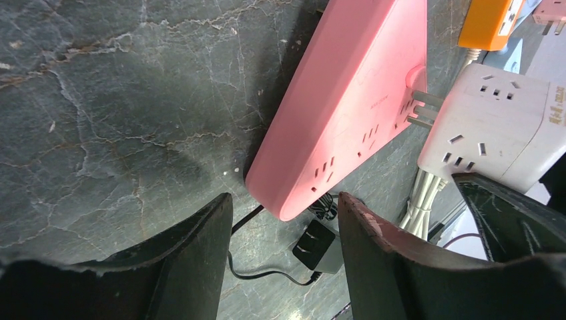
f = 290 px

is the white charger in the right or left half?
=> right
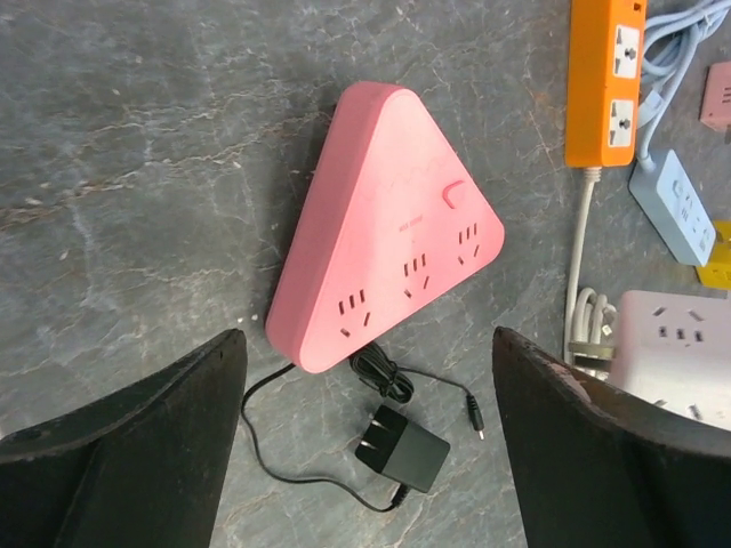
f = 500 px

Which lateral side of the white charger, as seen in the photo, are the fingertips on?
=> left
